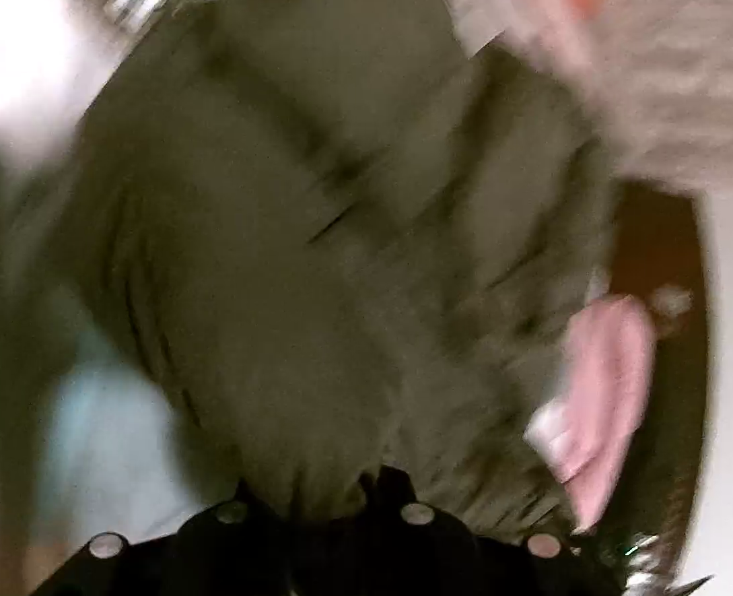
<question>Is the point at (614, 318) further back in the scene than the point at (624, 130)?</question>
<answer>no</answer>
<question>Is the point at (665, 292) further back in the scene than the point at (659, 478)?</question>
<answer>yes</answer>
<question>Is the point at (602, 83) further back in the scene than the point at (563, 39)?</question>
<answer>yes</answer>
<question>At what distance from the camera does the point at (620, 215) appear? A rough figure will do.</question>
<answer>1.8 metres</answer>
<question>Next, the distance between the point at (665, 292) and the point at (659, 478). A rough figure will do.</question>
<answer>1.0 metres</answer>
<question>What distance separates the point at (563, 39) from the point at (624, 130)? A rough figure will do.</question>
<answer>0.9 metres</answer>
